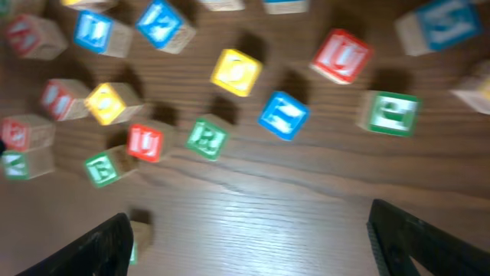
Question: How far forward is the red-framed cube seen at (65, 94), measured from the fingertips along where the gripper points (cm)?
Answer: Ignoring sideways offset, the red-framed cube seen at (65, 94) is ahead of the fingertips along the approach axis by 15.5 centimeters.

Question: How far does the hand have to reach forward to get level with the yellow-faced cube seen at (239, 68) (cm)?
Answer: Along where the gripper points, the separation between its tips and the yellow-faced cube seen at (239, 68) is 12.9 centimeters.

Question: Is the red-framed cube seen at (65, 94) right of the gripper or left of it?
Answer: In the photo, the red-framed cube seen at (65, 94) is found to the left of the gripper.

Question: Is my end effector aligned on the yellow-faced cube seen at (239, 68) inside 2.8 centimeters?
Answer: nope

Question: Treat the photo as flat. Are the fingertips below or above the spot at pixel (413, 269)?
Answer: The fingertips appear above the spot at pixel (413, 269) in the photo.

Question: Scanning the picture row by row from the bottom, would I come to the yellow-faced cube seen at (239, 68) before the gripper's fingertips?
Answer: Nope.

